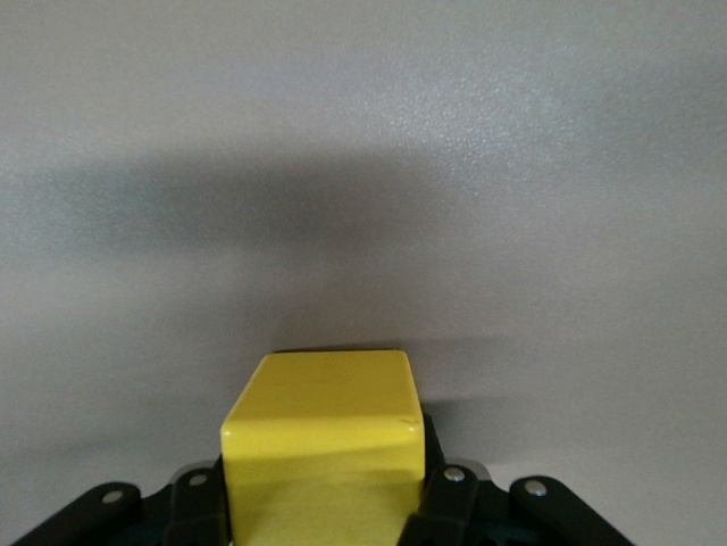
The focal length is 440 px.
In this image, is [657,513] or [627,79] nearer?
[627,79]

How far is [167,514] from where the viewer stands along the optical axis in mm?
106

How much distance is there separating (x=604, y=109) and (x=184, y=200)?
131 mm

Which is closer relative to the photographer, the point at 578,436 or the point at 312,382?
the point at 312,382

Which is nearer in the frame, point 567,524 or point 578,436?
point 567,524

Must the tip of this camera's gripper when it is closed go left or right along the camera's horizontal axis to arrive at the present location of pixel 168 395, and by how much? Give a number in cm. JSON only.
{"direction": "left", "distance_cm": 5.8}

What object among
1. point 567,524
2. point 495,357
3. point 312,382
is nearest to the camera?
point 567,524

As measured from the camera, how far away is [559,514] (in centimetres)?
9.6

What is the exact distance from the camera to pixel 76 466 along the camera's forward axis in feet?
0.524

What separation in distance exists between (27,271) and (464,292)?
0.471 feet

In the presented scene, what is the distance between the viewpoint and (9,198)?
138mm

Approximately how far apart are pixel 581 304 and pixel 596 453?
0.057 metres

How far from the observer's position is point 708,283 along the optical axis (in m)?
0.142

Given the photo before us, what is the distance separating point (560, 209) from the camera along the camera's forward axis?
137mm

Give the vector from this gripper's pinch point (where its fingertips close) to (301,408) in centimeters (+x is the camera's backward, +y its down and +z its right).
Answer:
(5.2, -2.6, -0.6)

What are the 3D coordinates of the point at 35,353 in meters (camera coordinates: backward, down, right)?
(-0.150, 0.027, -0.114)

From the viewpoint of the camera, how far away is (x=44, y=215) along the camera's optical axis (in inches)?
5.48

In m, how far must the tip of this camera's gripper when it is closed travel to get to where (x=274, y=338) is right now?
0.046

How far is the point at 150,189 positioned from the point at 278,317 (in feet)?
0.187

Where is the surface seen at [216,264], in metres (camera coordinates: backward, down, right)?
(-0.142, -0.003, -0.049)

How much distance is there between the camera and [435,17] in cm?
12.5

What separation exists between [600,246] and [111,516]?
0.152m

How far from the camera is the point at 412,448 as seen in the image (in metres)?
0.105

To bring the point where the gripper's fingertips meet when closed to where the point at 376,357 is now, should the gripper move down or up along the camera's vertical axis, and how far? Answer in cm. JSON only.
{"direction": "up", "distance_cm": 3.3}

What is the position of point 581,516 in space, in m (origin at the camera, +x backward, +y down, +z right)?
(-0.095, 0.053, 0.047)

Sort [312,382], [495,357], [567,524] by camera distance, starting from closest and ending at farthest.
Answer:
1. [567,524]
2. [312,382]
3. [495,357]
